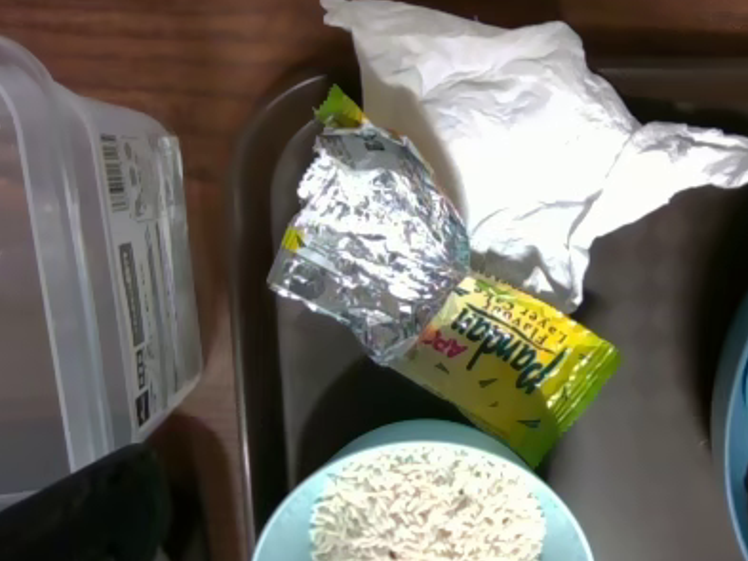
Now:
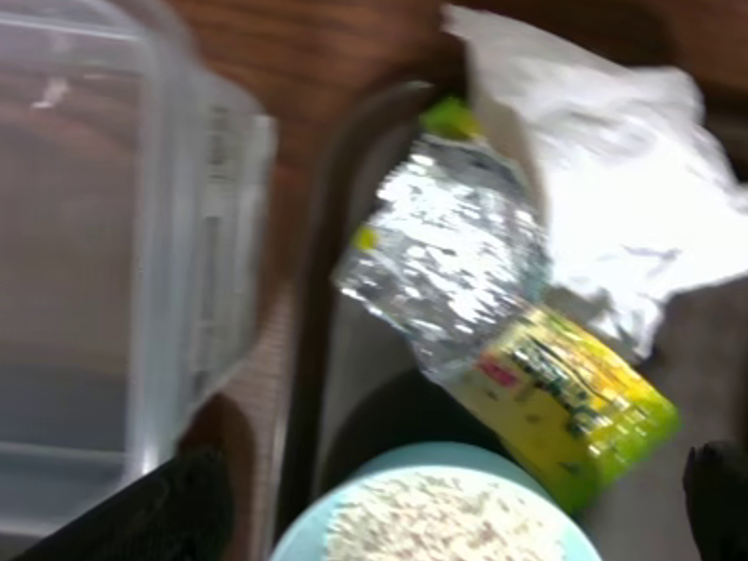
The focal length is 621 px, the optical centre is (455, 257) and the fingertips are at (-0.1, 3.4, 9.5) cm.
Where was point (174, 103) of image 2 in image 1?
[50, 140]
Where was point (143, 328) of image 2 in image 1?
[62, 361]
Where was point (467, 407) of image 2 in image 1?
[420, 384]
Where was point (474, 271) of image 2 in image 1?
[403, 251]
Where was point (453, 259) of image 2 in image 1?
[381, 243]
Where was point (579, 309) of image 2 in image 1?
[511, 269]
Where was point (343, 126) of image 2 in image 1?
[247, 133]
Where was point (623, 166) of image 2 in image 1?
[522, 124]
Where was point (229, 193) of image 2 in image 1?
[140, 217]
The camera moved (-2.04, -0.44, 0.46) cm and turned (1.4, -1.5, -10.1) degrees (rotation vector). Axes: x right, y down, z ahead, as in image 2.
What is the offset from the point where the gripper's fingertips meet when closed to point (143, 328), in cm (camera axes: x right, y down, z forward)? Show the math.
Same point in image 1: (62, 361)
Lens distortion: small
Corrected for the turn = (62, 361) rotated by (-1.4, 1.5, 10.1) degrees = (70, 306)
Shift in x = 70 - 143 = -73 px
Pixels from centre = 70 - 455 = -385 px
Depth = (focal length * move right - pixels from centre * move ahead) / shift = (621 * (-2.04) - (-385) * 0.46) / (-73) = (-1266.84 - (-177.1)) / (-73) = -1089.74 / (-73) = 14.9 cm
Right of the camera = (x - centre x) * depth / focal length = (143 - 455) * 14.9 / 621 = -7.5 cm
Down from the camera = (y - centre y) * depth / focal length = (328 - 257) * 14.9 / 621 = 1.7 cm
From the fingertips = (right, down, depth) - fingertips = (-7.5, 1.7, 14.9) - (-0.1, 3.4, 9.5) = (-7.4, -1.7, 5.4) cm
If I closed now, would that point be between the fingertips? no
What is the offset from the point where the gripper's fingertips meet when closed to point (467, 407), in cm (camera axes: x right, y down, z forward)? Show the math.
Same point in image 1: (420, 384)
Lens distortion: small
Corrected for the turn = (420, 384) rotated by (-1.4, 1.5, 10.1) degrees = (413, 393)
Shift in x = 413 - 467 = -54 px
Pixels from centre = 413 - 455 = -42 px
Depth = (focal length * move right - pixels from centre * move ahead) / shift = (621 * (-2.04) - (-42) * 0.46) / (-54) = (-1266.84 - (-19.32)) / (-54) = -1247.52 / (-54) = 23.1 cm
Right of the camera = (x - centre x) * depth / focal length = (467 - 455) * 23.1 / 621 = 0.4 cm
Down from the camera = (y - centre y) * depth / focal length = (407 - 257) * 23.1 / 621 = 5.6 cm
From the fingertips = (right, down, depth) - fingertips = (0.4, 5.6, 23.1) - (-0.1, 3.4, 9.5) = (0.5, 2.2, 13.6) cm
If I closed now, would that point be between the fingertips? no
